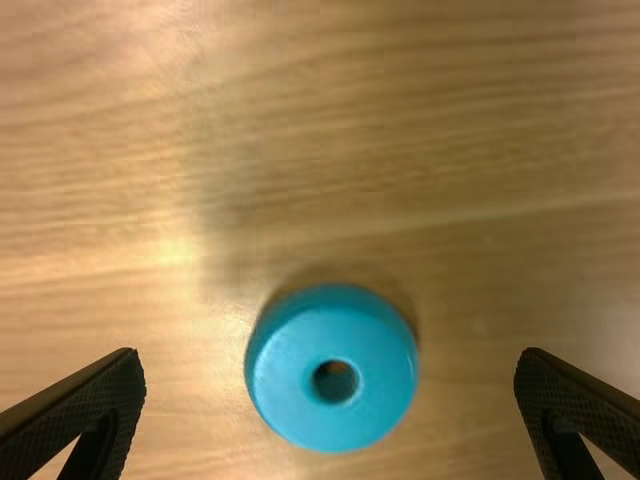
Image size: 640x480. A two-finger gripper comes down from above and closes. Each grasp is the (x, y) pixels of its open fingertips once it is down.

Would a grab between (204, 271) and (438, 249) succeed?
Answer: No

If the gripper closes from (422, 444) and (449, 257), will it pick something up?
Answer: No

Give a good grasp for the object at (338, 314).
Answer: [[220, 369], [439, 348]]

